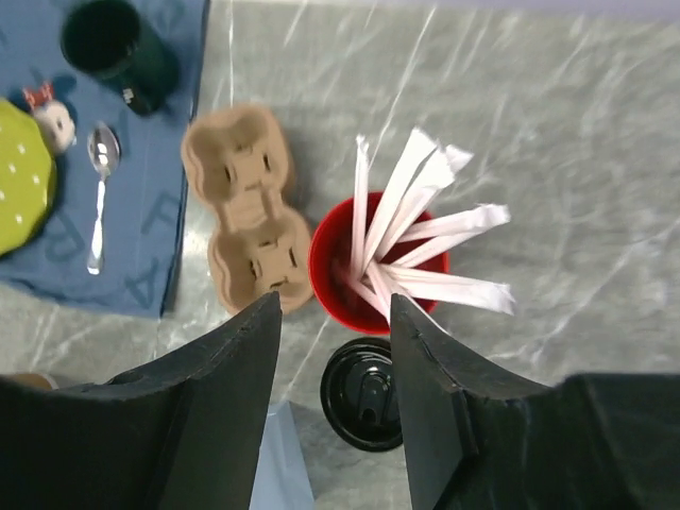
The camera sees the surface at column 330, row 217 at a depth of 31.5 centimetres.
The scene depth at the surface at column 254, row 343 is 10.6 centimetres.
As for the surface at column 170, row 253 and the surface at column 372, row 235, the farther away is the surface at column 170, row 253.
Measured from the camera, the surface at column 251, row 183 is 45.0 centimetres away.
The camera is separated from the surface at column 328, row 204 by 47.0 centimetres.
The surface at column 330, row 217 and the surface at column 372, row 235 sit about 4.0 centimetres from each other.
The range from the camera to the surface at column 156, row 15 is 50.0 centimetres.
